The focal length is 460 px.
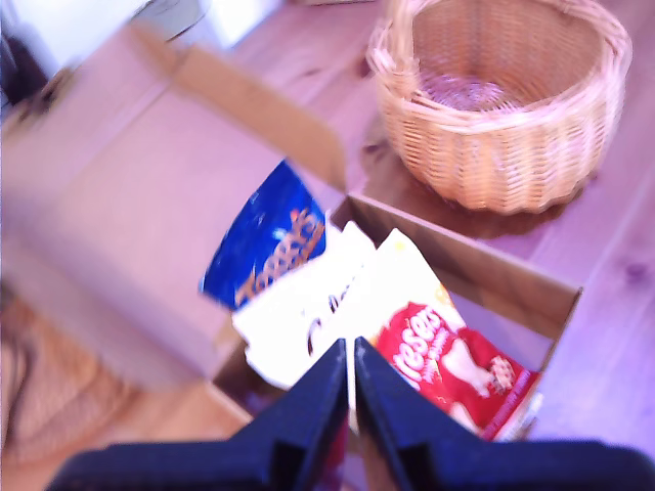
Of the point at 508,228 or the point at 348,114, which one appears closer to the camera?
the point at 508,228

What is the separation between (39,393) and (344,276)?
308 millimetres

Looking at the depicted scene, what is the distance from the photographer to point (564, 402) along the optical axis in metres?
0.344

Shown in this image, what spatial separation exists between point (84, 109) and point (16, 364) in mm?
242

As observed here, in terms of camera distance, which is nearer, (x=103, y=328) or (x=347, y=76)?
(x=103, y=328)

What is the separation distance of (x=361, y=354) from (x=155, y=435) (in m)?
0.366

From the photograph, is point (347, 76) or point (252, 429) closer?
point (252, 429)

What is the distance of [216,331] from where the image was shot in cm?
36.9

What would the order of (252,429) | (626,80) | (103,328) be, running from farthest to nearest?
(626,80) > (103,328) > (252,429)

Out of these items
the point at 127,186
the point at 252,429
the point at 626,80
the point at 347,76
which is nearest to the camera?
the point at 252,429

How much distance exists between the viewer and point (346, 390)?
115 millimetres

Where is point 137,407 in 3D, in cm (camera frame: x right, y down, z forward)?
(-18.2, 14.5, 43.0)

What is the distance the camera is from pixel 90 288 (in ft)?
1.236

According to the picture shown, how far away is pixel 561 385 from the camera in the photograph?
0.351 metres

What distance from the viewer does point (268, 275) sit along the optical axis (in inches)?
13.47

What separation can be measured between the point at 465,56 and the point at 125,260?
39.1cm

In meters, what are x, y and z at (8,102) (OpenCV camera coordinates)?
(-0.293, -0.133, 0.416)

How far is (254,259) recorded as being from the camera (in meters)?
0.334

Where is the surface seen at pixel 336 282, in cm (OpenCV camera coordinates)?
(0.1, 2.3, 33.0)

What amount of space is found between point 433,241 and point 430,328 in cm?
8.2

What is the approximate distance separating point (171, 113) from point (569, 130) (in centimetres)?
33.3

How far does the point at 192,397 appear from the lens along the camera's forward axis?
1.384 ft

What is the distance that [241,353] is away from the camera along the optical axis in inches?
14.51
